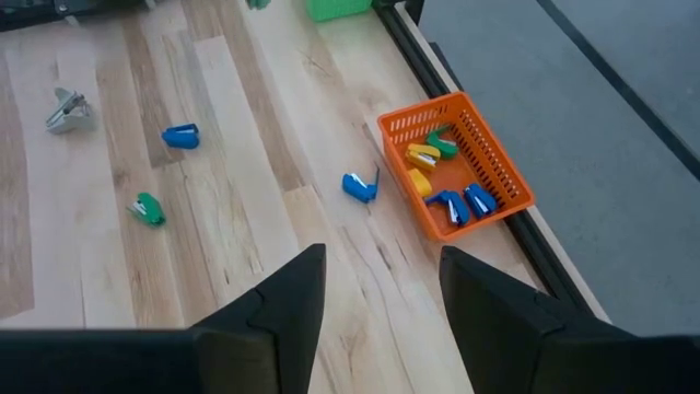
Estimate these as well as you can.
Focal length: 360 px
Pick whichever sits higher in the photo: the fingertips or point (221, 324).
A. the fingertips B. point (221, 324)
A
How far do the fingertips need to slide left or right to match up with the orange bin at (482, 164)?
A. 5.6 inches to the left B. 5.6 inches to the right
B
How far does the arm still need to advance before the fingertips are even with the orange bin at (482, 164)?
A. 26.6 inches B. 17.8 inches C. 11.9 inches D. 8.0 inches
C
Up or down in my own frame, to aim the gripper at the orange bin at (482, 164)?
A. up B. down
B
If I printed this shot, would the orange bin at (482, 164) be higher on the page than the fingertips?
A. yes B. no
A
